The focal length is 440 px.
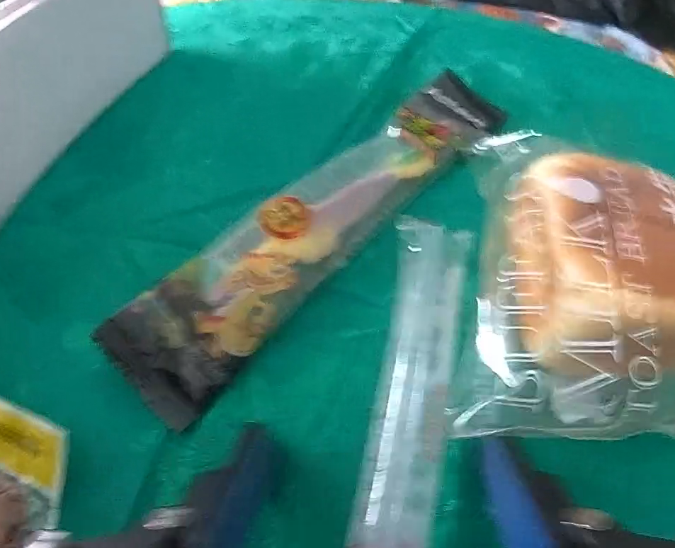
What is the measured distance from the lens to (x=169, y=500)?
109 mm

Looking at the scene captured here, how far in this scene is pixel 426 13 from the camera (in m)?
0.338

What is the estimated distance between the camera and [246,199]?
0.187 meters

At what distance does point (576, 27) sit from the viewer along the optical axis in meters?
0.548

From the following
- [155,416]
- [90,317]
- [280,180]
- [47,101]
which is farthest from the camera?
[47,101]

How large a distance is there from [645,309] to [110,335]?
155 millimetres

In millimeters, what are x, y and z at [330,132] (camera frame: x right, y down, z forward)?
(-4, -72, 215)

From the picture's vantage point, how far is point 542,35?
31.5 centimetres

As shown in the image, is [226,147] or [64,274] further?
[226,147]

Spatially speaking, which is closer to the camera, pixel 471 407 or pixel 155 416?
pixel 471 407

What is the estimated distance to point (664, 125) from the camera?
0.226 m

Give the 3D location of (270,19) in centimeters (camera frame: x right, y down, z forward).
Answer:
(-6.4, -23.1, 34.5)

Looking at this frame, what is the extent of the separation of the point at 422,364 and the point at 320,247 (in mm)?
57

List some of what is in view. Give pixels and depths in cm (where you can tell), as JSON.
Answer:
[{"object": "dark bar", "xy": [280, 263], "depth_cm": 14.6}, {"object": "clear tube packet", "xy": [401, 418]}]

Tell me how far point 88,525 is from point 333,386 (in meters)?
0.092

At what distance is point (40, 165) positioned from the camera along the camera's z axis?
222 mm

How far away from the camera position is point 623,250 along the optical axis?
0.331 feet

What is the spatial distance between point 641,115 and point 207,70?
1.000 feet
